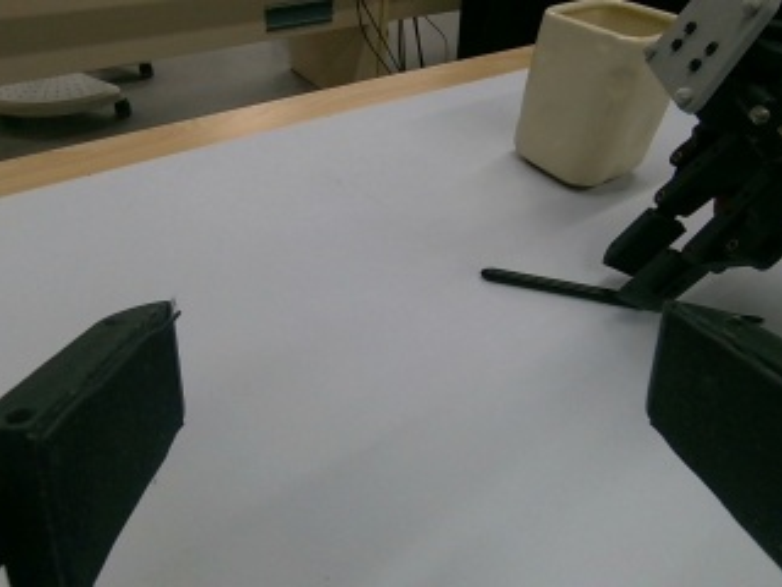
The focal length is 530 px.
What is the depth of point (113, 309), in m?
0.284
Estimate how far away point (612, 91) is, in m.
0.335
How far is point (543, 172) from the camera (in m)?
0.409
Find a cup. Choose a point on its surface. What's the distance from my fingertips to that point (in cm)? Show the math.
Where the fingertips would meet: pixel (405, 328), depth ≈ 11.4 cm
Cup: pixel (595, 103), depth ≈ 34.6 cm
Ahead = object depth - fingertip depth = 34.6 - 11.4 = 23.2 cm
Right of the fingertips ≈ 14.4 cm
Down from the fingertips ≈ -13.2 cm
Distance = √(ahead² + right² + down²) = √(23.2² + 14.4² + (-13.2)²) = 30.3 cm
